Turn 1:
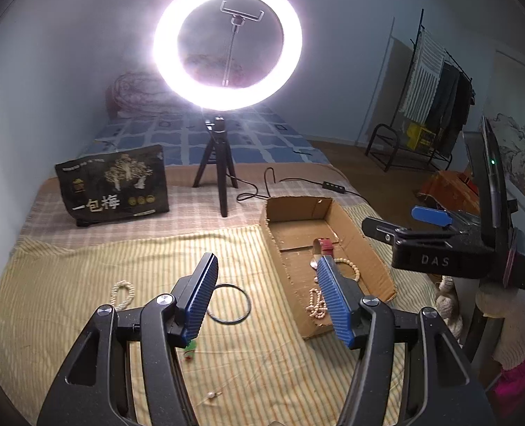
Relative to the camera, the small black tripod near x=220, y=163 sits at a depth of 42.3 centimeters.
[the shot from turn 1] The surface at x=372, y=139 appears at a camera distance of 183.3 centimeters.
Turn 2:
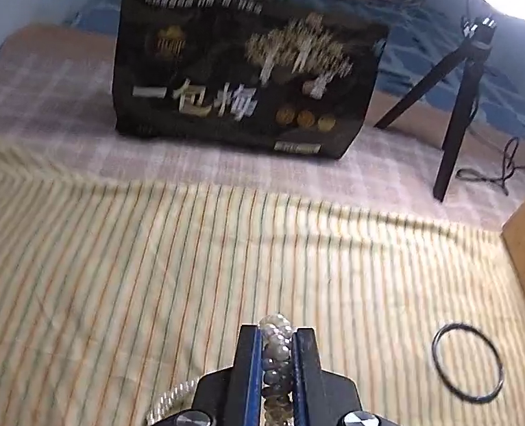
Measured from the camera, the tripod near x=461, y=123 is 41.4 centimeters away.
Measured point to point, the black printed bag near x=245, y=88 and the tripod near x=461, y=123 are 23.3 centimeters apart.
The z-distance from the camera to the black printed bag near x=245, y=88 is 36.9 centimeters.
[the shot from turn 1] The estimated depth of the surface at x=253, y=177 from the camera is 58.9 centimeters.
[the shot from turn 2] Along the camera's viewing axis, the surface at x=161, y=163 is 36.3 centimeters out.
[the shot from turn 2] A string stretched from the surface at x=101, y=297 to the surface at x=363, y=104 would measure 28.8 centimeters.
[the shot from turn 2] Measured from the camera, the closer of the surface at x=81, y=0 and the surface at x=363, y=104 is the surface at x=363, y=104.
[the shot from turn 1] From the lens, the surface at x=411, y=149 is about 176.5 centimeters away.
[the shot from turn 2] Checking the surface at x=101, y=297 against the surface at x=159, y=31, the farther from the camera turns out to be the surface at x=159, y=31.
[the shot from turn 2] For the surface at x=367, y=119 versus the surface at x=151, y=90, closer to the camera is the surface at x=151, y=90.
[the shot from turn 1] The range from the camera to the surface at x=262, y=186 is 56.1 centimeters.
